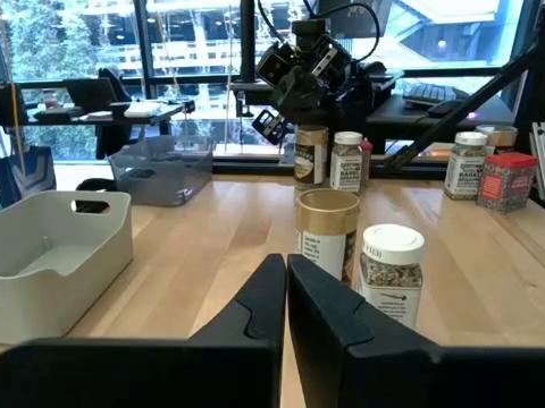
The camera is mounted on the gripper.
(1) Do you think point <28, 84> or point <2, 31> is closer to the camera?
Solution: Point <2, 31>.
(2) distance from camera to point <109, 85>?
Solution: 2.31 m.
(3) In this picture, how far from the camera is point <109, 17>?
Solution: 3.30 m.
